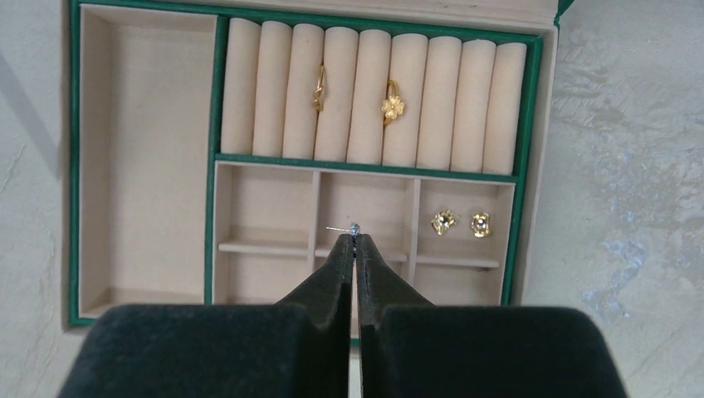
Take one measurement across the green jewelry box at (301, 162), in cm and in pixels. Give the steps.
Physical size: about 22.0 cm
Endpoints: (70, 162), (541, 162)
Apparent size = 541 - 70 = 471 px
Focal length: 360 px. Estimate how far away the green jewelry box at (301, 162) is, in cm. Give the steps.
Depth = focal length * physical size / apparent size = 360 * 22.0 / 471 = 16.8 cm
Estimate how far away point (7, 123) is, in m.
0.22
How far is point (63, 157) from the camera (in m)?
0.16
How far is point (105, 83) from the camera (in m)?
0.17
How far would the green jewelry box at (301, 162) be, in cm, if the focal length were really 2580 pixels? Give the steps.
Depth = focal length * physical size / apparent size = 2580 * 22.0 / 471 = 120.5 cm
